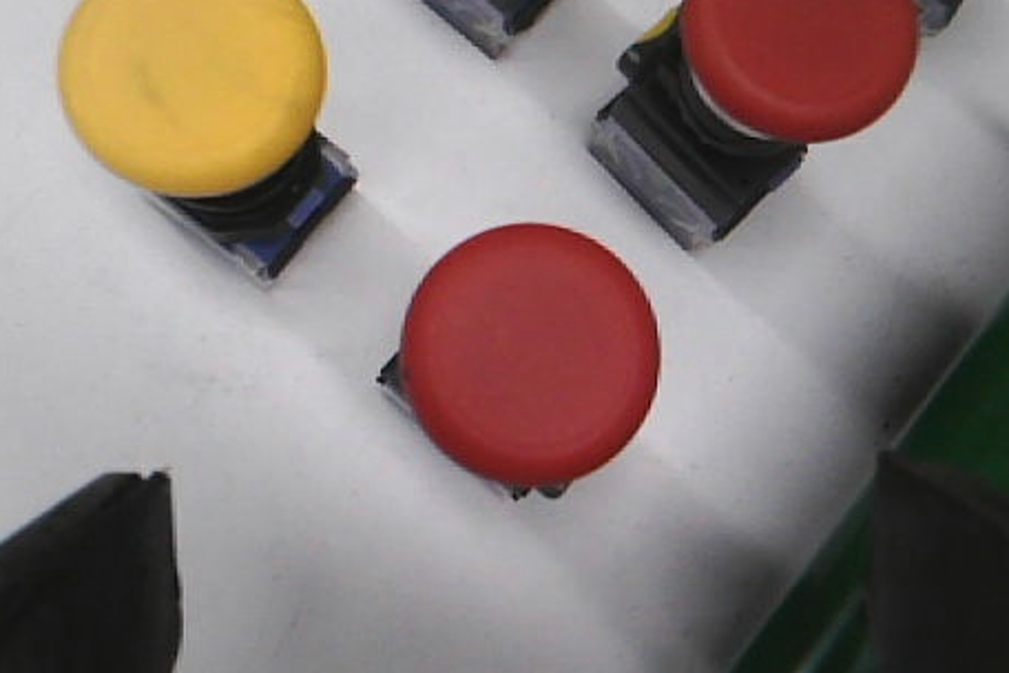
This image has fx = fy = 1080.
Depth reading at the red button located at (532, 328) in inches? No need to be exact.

6 in.

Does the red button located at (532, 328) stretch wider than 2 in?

Nope.

